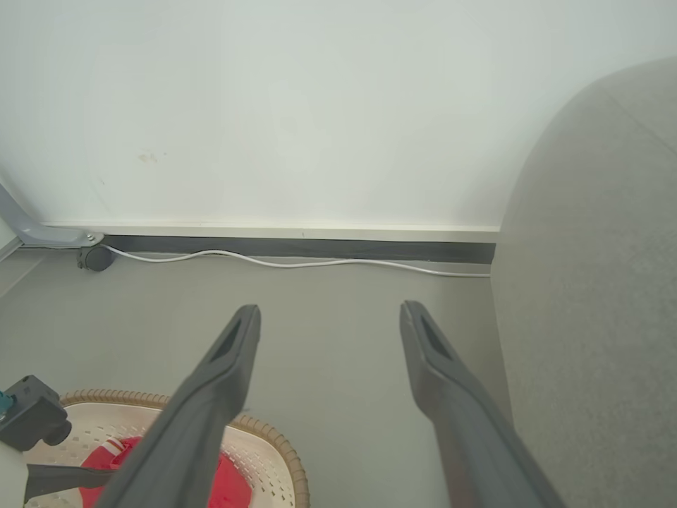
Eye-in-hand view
depth from camera for the spot at pixel (636, 282)
169mm.
In the actual world, the spot at pixel (636, 282) is how far from the floor at pixel (326, 295)?
468mm.
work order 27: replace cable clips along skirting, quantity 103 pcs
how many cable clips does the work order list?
103 pcs
At what distance from the camera does the floor at pixel (326, 295) appear?
603mm.
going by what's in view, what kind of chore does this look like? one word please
laundry
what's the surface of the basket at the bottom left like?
it's pale and dotted with lots of small holes.
Which is nearer in depth, pixel (607, 63) or pixel (176, 257)?
Pixel (607, 63).
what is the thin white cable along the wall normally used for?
carrying power or data
